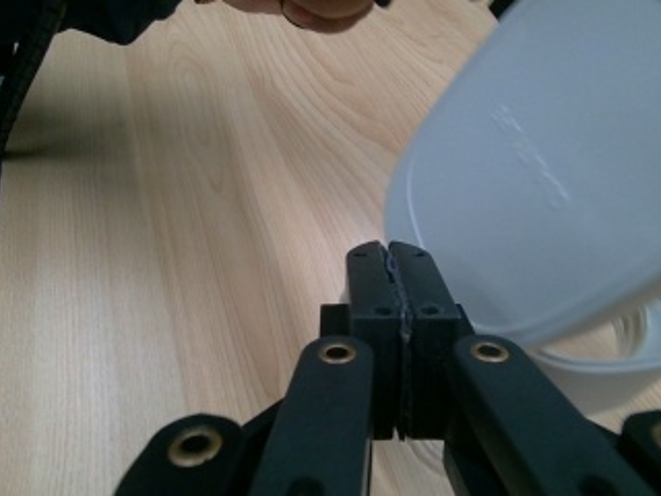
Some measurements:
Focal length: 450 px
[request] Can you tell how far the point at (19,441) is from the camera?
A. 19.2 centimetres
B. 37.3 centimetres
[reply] A
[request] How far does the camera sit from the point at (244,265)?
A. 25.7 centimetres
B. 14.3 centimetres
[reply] A
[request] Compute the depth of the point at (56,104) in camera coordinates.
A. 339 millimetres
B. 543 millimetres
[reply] A
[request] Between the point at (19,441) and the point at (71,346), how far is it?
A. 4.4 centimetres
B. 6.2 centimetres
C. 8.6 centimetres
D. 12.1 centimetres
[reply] A
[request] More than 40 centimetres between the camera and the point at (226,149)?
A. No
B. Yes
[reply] A
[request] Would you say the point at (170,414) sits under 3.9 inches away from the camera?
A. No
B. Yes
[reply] A
